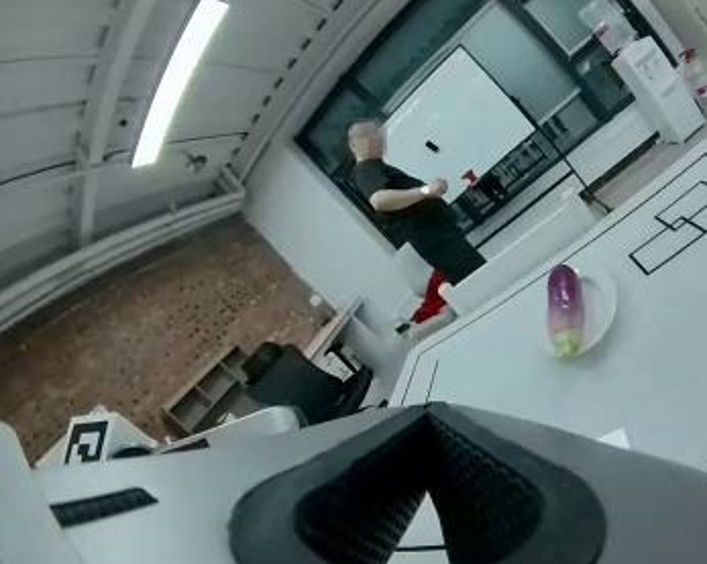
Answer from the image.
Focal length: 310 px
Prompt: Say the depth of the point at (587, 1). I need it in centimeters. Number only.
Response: 156.5

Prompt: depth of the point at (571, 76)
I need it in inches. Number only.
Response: 76.7

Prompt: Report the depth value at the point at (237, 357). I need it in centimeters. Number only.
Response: 298.6

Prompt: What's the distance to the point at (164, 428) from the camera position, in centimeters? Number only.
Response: 234.4

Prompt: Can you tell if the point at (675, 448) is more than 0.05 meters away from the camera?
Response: yes

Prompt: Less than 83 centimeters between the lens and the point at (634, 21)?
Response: no

